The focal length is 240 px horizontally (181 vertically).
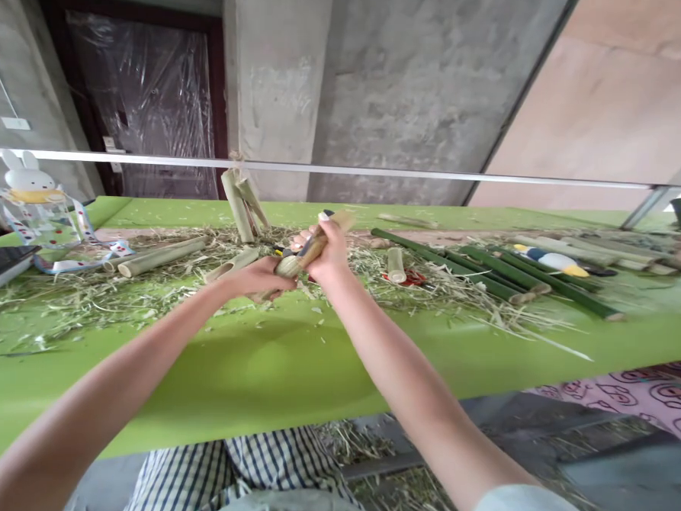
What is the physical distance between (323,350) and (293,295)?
14.3 centimetres

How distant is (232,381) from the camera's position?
260 mm

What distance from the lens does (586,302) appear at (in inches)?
22.56

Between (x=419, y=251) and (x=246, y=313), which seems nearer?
(x=246, y=313)

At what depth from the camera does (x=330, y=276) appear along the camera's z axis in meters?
0.336

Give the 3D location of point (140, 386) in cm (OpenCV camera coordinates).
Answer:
(-18.6, 16.5, 19.4)

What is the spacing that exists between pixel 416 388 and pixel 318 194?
7.856ft

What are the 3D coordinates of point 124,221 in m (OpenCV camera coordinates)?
(-0.726, -0.153, 0.688)

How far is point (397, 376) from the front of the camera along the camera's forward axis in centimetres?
28.7

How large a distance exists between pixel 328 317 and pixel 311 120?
181.9 cm

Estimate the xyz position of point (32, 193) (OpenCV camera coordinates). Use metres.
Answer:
(-0.612, -0.166, 0.366)

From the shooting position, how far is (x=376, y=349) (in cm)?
30.1

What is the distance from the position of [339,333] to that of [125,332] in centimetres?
28.5

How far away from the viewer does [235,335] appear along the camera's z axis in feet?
0.976

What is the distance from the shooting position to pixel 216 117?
1610 millimetres

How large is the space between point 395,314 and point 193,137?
2.172m

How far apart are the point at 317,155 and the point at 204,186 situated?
3.578 ft

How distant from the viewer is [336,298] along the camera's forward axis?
1.084ft

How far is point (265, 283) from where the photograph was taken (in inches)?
11.93
